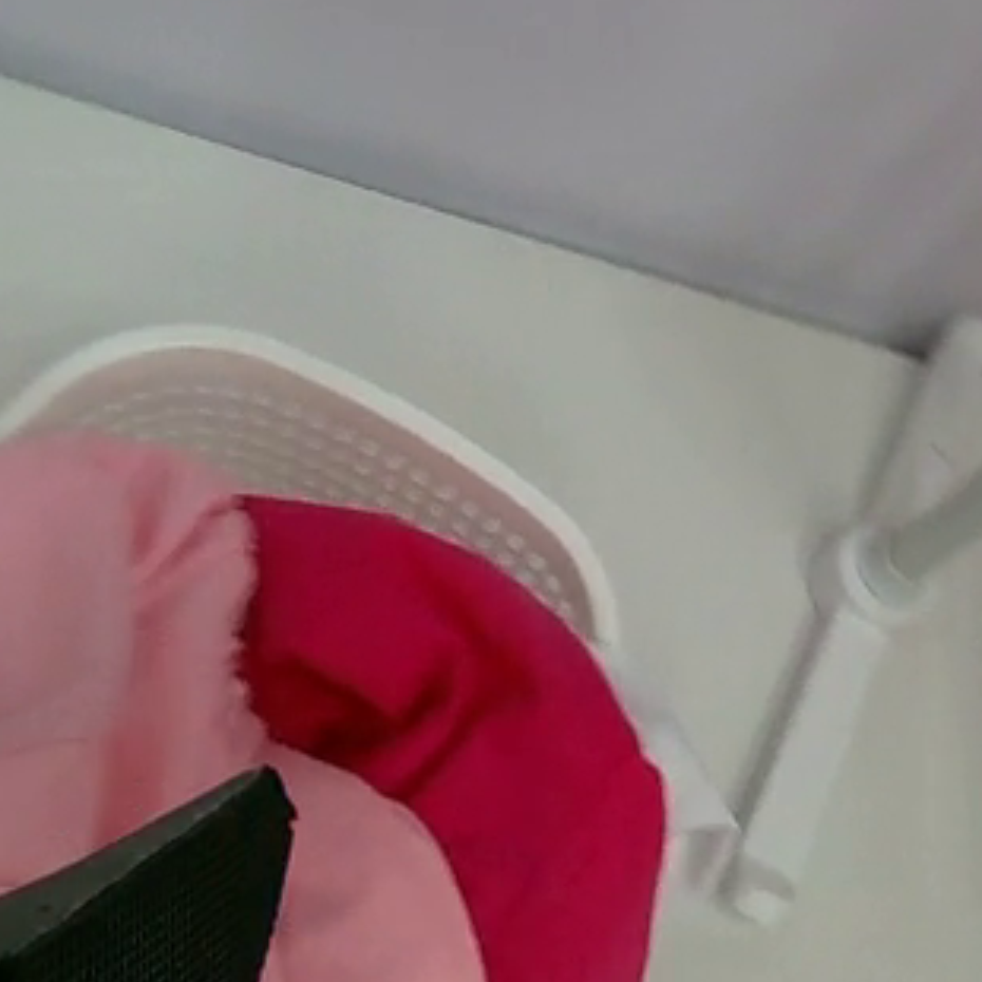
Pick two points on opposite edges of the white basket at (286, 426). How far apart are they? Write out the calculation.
Actual span ≈ 20.8 cm
Edges: (56, 365), (587, 543)
Apparent span = √((587 - 56)² + (543 - 365)²) = 560 px
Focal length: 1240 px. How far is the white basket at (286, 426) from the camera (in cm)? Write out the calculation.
Depth = focal length · actual span / apparent span = 1240 · 20.8 / 560 = 46.1 cm
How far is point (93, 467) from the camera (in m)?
0.400
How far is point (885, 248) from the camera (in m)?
0.649
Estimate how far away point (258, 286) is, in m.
0.593
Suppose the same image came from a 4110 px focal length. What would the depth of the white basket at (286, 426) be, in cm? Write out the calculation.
Depth = focal length · actual span / apparent span = 4110 · 20.8 / 560 = 152.7 cm
